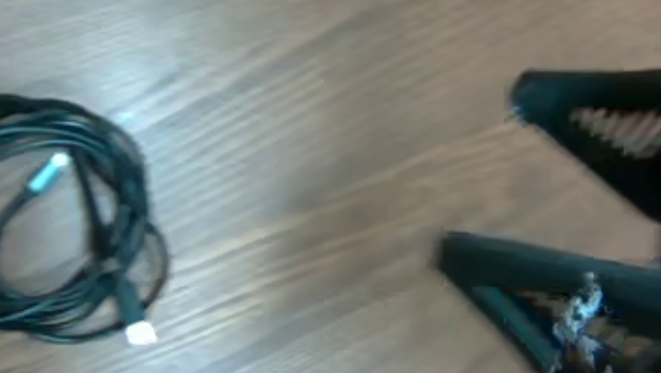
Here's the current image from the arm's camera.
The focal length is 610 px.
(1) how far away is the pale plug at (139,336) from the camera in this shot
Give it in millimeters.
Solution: Approximately 391 millimeters
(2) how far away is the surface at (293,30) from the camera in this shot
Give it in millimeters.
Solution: Approximately 442 millimeters
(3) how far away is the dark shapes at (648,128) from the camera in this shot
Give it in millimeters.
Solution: Approximately 231 millimeters
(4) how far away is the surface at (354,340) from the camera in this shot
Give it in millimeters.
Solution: Approximately 456 millimeters
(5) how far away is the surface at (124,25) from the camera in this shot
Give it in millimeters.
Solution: Approximately 391 millimeters
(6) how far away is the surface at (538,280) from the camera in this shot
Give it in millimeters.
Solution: Approximately 166 millimeters
